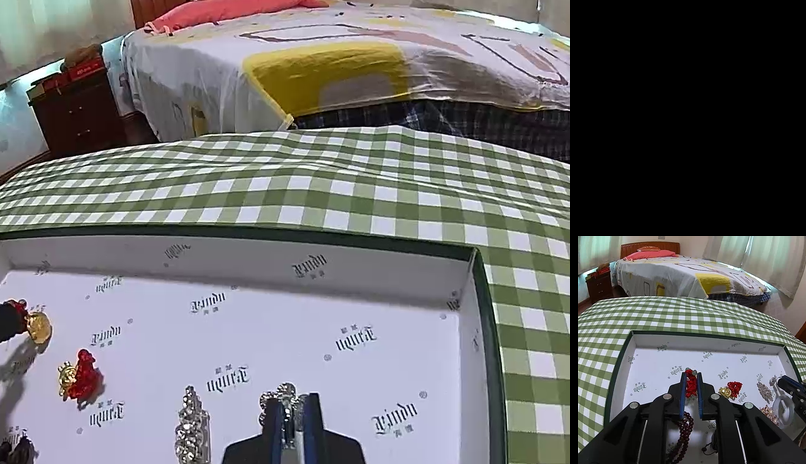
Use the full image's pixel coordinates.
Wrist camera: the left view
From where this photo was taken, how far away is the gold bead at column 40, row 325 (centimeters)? 18
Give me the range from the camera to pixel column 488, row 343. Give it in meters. 0.12
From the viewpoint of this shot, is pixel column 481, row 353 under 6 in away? Yes.
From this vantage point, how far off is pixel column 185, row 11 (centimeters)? 174
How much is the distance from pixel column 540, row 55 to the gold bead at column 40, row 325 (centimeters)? 111
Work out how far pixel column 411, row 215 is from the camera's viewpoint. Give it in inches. 9
